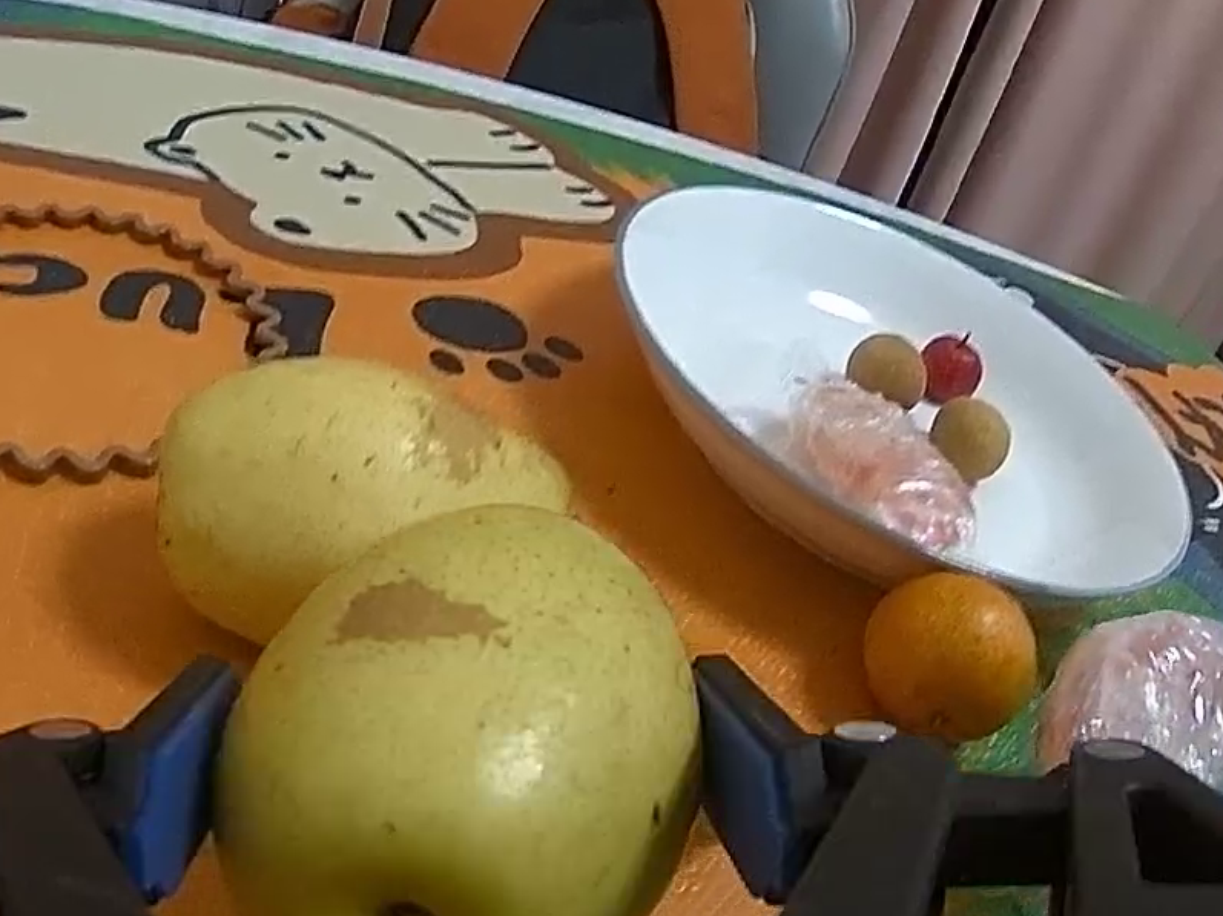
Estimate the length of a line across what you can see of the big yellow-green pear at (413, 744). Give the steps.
Real size ~ 5.2 cm
Edges: (222, 741), (697, 749)
Size in the image = sqrt((697 - 222)**2 + (749 - 741)**2) = 475 px
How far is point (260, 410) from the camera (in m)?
0.21
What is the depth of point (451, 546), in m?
0.13
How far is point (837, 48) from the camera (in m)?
0.82
